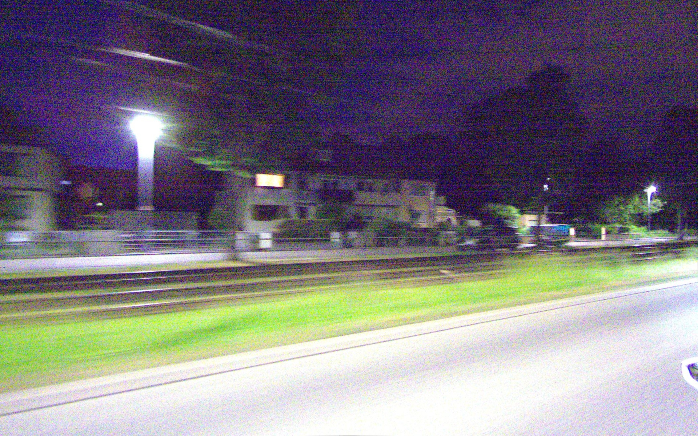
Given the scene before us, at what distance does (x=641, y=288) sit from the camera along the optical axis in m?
7.73

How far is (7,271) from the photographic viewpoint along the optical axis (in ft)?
37.2

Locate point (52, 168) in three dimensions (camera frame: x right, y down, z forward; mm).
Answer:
(-21790, -3644, 26052)

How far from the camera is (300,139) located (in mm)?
15032

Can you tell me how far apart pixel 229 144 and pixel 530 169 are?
59.0 ft

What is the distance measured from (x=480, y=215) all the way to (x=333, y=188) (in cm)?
1596

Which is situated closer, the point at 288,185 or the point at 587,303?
the point at 587,303

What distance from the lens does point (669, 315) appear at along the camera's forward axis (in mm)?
5706

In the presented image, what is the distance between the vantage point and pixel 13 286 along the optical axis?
788 cm

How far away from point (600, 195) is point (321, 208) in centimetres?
4184

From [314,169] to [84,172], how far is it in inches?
1883

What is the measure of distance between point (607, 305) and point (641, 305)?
0.59 meters

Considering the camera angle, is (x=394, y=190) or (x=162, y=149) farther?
(x=162, y=149)

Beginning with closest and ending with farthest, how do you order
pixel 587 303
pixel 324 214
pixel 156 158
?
1. pixel 587 303
2. pixel 324 214
3. pixel 156 158

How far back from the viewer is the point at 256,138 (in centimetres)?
1441

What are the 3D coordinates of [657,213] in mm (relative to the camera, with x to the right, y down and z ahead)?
(50450, -1210, 59125)

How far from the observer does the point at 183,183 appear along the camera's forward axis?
214 ft

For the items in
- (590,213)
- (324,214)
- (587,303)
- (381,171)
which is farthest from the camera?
(590,213)

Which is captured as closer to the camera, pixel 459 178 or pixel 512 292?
pixel 512 292

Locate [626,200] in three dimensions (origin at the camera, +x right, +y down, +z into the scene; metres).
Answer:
(39.13, -2.73, 50.95)

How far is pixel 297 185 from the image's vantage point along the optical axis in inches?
1225

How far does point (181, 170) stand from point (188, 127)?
5729 centimetres

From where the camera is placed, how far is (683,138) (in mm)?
33699
